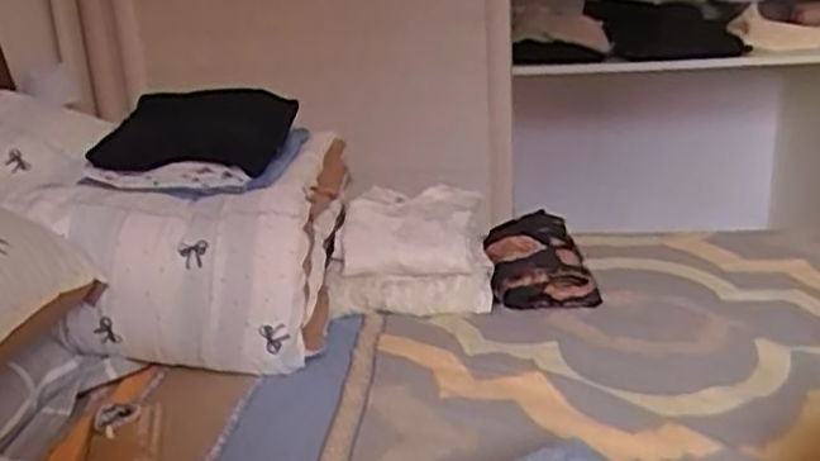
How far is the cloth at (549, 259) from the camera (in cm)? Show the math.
Edges: (491, 284), (597, 284)
Physical size ≈ 15.9 cm
Apparent size = 597 − 491 = 106 px
Focal length ≈ 810 px
Depth = focal length × physical size ÷ apparent size = 810 × 15.9 ÷ 106 = 121.5 cm
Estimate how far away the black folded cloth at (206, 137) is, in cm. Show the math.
Edges: (102, 138), (283, 145)
Physical size ≈ 26.5 cm
Apparent size = √((283 − 102)² + (145 − 138)²) = 181 px
Depth = focal length × physical size ÷ apparent size = 810 × 26.5 ÷ 181 = 118.6 cm
